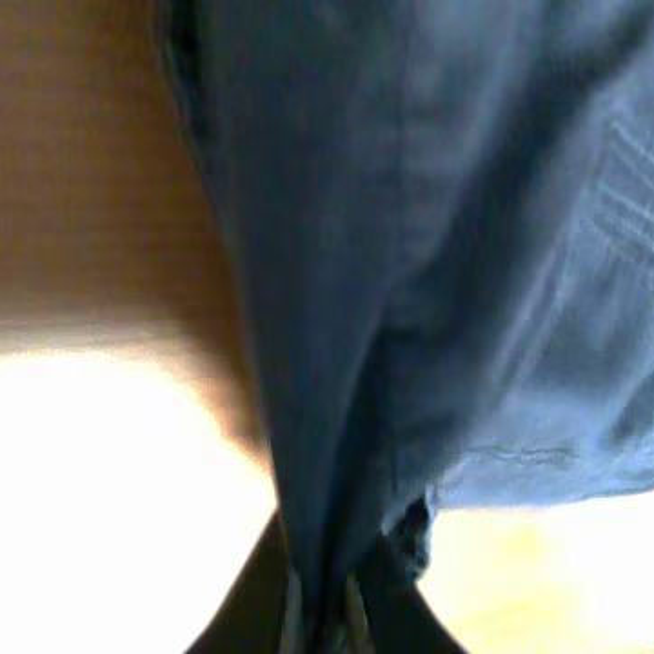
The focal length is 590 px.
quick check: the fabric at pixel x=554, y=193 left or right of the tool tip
Right.
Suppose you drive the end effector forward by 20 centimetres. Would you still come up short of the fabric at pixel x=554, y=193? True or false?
False.
